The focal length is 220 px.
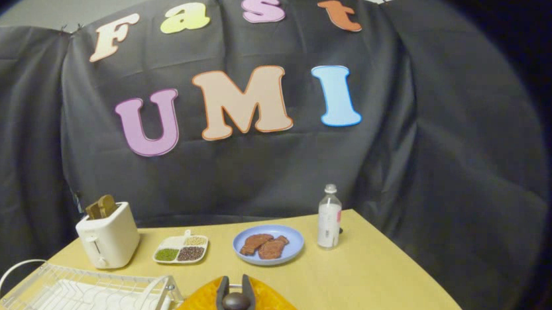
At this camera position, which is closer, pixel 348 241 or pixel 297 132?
pixel 348 241

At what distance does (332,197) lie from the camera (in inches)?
22.36

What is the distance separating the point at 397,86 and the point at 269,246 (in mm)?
995

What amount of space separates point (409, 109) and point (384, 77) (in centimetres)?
20.2

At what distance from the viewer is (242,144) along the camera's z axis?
2.880 ft

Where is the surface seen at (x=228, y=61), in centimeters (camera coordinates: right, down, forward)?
(-17.9, -47.3, 84.2)

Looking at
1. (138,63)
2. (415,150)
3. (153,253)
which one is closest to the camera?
(153,253)

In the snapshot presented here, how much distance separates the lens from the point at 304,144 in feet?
2.954

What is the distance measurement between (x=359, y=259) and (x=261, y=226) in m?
0.338

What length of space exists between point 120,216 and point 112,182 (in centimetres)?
41.7

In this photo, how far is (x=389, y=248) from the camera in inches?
20.42

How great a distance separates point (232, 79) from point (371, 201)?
0.852 meters

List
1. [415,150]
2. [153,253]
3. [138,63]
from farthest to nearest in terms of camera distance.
[415,150]
[138,63]
[153,253]

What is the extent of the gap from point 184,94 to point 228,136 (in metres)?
0.286

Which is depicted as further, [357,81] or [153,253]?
[357,81]

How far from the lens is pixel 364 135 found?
896 millimetres

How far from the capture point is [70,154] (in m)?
0.754

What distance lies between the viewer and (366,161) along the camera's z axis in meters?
0.916

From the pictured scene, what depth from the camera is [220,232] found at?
685mm

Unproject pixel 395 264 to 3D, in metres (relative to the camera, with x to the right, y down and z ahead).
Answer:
(0.332, 0.297, 0.436)

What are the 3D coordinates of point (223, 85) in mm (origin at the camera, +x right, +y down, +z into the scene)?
(-201, -338, 848)

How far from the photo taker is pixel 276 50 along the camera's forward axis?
86.0 centimetres

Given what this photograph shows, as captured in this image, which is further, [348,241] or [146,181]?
[146,181]
